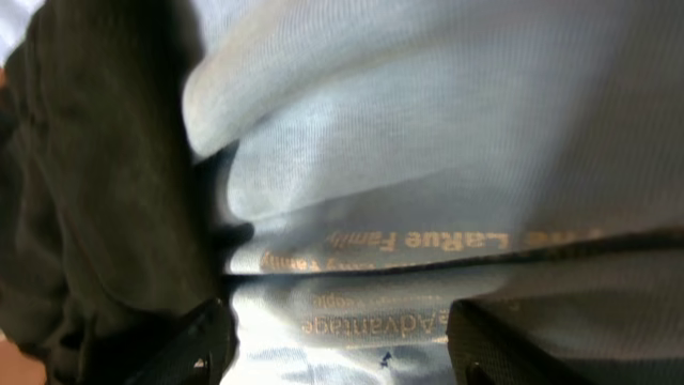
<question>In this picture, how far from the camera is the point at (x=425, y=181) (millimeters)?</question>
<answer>83 mm</answer>
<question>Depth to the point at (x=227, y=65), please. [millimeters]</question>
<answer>88 mm</answer>
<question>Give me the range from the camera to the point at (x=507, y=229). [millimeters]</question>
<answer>78 mm</answer>
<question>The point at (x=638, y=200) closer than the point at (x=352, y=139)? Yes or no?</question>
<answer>Yes</answer>
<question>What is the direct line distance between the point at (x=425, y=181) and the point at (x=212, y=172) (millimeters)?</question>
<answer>66 mm</answer>
